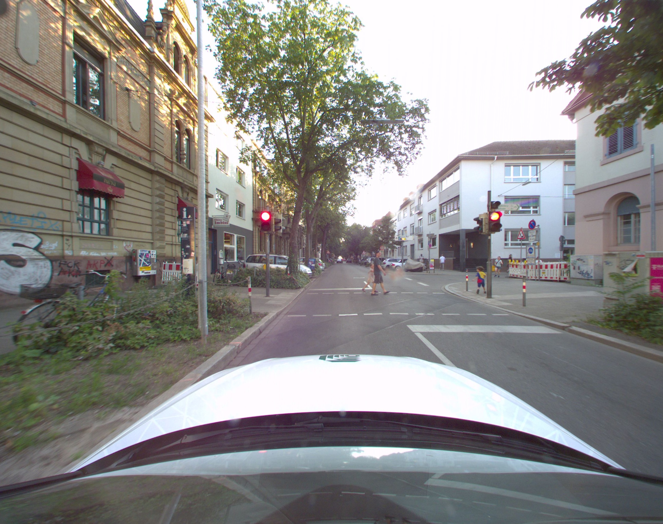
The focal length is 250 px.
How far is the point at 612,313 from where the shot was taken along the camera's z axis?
16.8 ft

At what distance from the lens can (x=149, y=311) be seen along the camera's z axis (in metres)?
4.80

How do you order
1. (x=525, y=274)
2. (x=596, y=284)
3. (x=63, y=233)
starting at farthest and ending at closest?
(x=525, y=274)
(x=63, y=233)
(x=596, y=284)

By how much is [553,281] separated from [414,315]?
41.4 feet

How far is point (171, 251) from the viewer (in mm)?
12163

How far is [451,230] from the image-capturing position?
25.7 m

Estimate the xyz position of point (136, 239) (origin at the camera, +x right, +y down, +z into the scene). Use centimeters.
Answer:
(-807, -85, 1002)

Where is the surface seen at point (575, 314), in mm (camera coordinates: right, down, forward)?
(5982, 1321, 6212)

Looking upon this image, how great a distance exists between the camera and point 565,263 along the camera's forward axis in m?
13.2

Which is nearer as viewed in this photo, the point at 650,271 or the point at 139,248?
the point at 650,271

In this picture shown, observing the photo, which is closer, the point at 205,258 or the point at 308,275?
the point at 205,258

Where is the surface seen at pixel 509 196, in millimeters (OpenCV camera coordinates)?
(16258, -5972, 23296)

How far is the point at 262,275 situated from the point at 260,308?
18.8ft

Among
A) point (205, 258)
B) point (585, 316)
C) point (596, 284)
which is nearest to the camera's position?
point (205, 258)

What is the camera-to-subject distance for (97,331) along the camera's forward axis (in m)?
3.89

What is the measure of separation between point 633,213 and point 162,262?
20.4 meters

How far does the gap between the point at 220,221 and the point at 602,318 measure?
695 inches

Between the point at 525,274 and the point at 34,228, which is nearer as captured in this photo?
the point at 34,228

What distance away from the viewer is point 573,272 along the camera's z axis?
12.0m

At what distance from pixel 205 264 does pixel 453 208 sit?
25.9 meters

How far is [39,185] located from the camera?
22.3 feet

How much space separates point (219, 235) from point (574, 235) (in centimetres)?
2057

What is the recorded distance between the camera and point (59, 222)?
7270 millimetres
